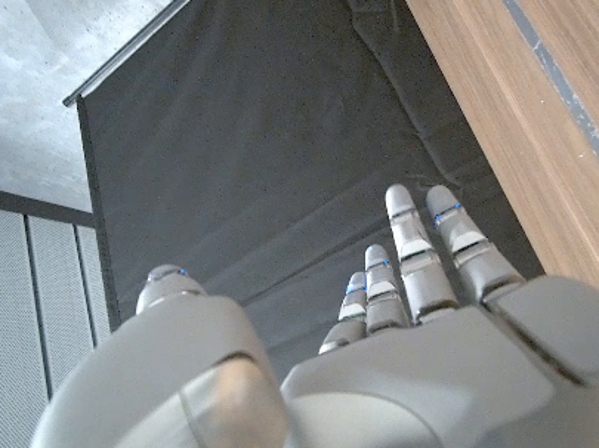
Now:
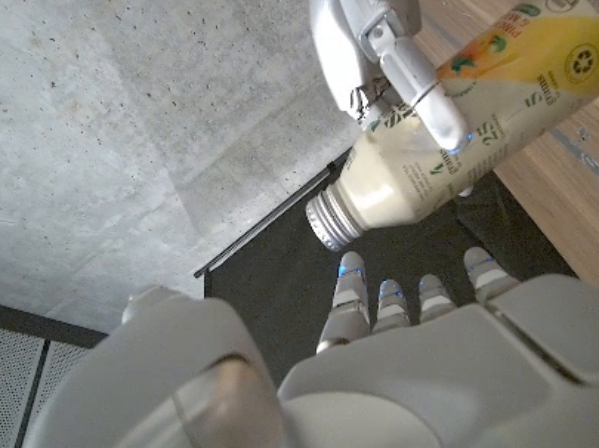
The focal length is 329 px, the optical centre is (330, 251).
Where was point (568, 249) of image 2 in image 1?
[440, 48]
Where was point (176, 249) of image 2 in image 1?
[30, 67]
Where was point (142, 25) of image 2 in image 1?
out of view
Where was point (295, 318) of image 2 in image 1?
[187, 140]
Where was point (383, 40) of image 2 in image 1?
out of view
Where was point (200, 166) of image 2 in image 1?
out of view
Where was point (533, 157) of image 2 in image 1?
out of view
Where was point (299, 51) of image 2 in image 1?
out of view
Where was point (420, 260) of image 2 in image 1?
[313, 72]
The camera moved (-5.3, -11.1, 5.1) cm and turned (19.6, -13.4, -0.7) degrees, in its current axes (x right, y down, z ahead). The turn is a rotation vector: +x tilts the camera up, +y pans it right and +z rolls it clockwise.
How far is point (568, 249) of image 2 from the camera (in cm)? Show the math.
Same point in image 1: (440, 48)
Lens distortion: small, but non-square pixels can throw off triangulation
Estimated depth: about 50.9 cm
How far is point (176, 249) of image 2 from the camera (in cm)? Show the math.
Same point in image 1: (30, 67)
Lens distortion: small, but non-square pixels can throw off triangulation
Estimated depth: about 117.7 cm
